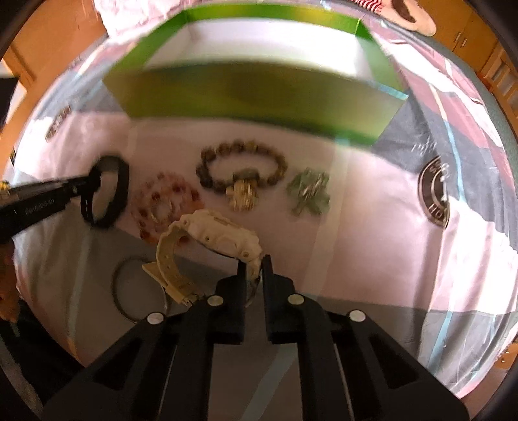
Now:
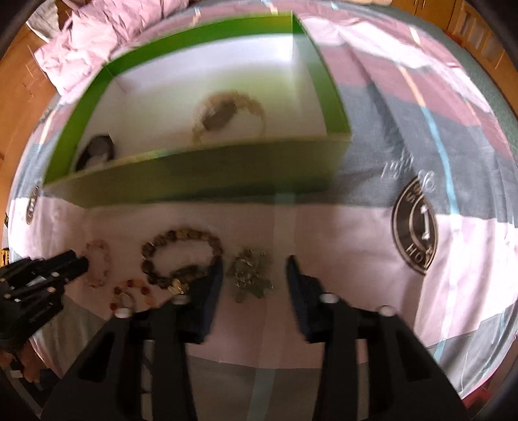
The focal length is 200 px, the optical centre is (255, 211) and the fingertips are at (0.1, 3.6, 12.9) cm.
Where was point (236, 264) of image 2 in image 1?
[300, 178]
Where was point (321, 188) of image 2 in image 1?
[368, 143]
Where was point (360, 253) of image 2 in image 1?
[395, 199]
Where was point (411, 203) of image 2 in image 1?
[433, 173]
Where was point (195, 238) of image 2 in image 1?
[263, 152]
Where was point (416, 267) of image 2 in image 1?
[436, 221]
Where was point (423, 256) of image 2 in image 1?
[442, 213]
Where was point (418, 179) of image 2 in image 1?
[439, 158]
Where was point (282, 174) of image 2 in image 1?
[340, 119]
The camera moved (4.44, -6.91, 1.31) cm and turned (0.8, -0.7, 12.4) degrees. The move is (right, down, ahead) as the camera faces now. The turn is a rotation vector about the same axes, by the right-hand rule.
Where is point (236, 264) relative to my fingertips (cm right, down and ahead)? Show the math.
Match in image 1: (300, 178)
Lens distortion: small
With the camera's turn undone = (300, 178) rotated by (-0.8, 0.7, -12.4) degrees = (295, 172)
Parallax in y = 172 - 264 = -92 px
Pixels from centre = 172 - 211 = -39 px
Depth = (focal length * move down - pixels from centre * move ahead) / parallax = (200 * (-6.91) - (-39) * 1.31) / (-92) = (-1382 - (-51.09)) / (-92) = -1330.91 / (-92) = 14.5 cm
Right of the camera ≈ -1.5 cm
Down from the camera ≈ 4.0 cm
Offset = (right, down, depth) - fingertips = (-1.5, 4.0, 14.5) - (0.1, 3.6, 12.9) = (-1.6, 0.4, 1.6) cm
If I closed now, would that point be between the fingertips? maybe
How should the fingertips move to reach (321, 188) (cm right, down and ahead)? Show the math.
Match in image 1: (368, 143)
Lens distortion: too large to triangulate
Depth by eye ≈ 14.7 cm
Right of the camera ≈ 5.1 cm
Down from the camera ≈ -1.8 cm
Offset = (right, down, depth) - fingertips = (5.1, -1.8, 14.7) - (0.1, 3.6, 12.9) = (5.0, -5.4, 1.8) cm
If I closed now, would that point be between the fingertips? no
